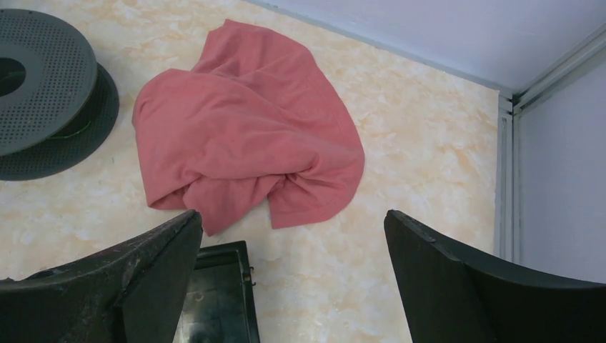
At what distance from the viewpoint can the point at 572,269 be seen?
0.39 metres

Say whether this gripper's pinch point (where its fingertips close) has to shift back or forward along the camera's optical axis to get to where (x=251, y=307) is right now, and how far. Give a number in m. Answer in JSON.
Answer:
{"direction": "forward", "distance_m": 0.133}

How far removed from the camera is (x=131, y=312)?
0.280 ft

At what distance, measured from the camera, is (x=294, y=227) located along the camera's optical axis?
0.40m

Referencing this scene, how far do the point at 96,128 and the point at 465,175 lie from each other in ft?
1.71

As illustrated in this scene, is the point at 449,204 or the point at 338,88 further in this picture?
the point at 338,88

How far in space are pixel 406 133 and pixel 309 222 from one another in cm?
21.5

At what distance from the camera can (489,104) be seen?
0.53m

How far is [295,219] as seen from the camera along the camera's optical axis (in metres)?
0.39

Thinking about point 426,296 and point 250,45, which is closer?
point 426,296

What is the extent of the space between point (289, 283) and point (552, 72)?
0.55 m

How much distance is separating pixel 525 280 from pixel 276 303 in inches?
13.01

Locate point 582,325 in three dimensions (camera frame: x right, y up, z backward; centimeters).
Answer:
(4.6, -2.5, -5.1)

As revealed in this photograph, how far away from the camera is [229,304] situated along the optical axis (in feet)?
0.93

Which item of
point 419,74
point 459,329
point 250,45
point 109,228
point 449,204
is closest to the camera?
point 459,329

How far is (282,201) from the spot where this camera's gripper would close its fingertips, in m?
0.25

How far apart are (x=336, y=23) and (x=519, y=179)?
413 mm

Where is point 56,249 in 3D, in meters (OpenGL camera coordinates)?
(-0.278, -0.085, -0.344)

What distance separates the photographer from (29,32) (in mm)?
364

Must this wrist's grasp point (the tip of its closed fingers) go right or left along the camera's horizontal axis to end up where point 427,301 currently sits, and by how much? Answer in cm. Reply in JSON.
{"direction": "right", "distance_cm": 4.6}

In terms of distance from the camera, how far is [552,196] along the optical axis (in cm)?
45.9

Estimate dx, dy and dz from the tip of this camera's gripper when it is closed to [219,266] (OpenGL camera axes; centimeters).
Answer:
(-7.7, -6.8, -14.6)

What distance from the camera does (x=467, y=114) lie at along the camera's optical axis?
0.51 m

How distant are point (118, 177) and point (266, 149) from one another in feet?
0.63

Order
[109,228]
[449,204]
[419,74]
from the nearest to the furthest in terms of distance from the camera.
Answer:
1. [109,228]
2. [449,204]
3. [419,74]

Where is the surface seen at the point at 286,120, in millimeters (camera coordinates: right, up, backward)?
(-23, 75, -436)
